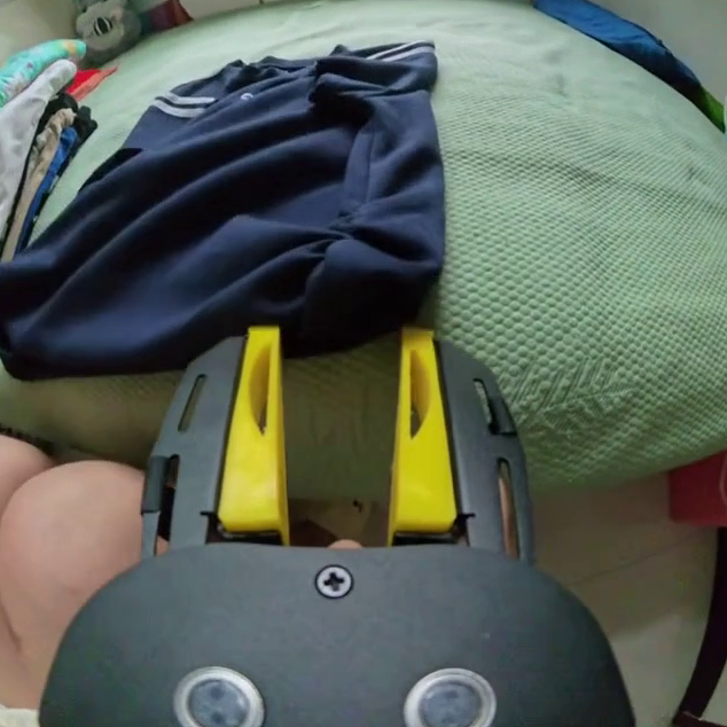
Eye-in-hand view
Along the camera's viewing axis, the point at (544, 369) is 164 mm out.
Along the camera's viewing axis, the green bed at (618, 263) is 186 mm out.
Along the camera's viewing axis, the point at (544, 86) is 270 mm out.
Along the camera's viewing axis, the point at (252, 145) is 208 mm out.
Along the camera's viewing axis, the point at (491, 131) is 230 mm out.
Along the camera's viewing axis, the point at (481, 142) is 224 mm out.
